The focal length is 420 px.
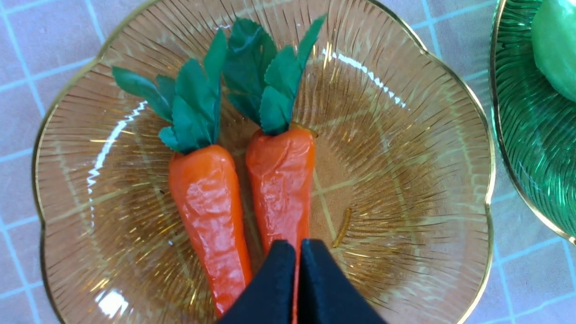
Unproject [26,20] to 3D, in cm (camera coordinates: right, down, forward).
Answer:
(-15.0, -8.1, 24.5)

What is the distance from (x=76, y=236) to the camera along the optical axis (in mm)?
236

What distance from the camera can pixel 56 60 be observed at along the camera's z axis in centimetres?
24.9

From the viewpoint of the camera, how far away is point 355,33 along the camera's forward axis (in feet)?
0.740

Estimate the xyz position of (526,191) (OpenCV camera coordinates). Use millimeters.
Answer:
(136, 17, 245)

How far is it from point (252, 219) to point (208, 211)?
1.64 inches

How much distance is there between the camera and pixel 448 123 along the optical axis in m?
0.243

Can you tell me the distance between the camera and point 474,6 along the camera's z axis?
0.263 m

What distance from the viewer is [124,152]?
0.249 meters

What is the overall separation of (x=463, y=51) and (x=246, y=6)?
0.136 meters

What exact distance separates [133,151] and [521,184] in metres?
0.223

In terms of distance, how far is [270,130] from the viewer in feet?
0.759

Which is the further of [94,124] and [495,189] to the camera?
[495,189]

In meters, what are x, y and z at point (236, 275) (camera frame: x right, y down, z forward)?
(-0.028, 0.062, 0.234)

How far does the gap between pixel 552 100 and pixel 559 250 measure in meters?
0.100

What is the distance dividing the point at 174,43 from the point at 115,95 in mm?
42

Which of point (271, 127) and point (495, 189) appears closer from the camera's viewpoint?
point (271, 127)

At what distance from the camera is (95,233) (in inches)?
9.65

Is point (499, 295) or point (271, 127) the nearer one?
point (271, 127)

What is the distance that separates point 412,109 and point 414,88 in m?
0.013

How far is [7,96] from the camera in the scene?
248mm
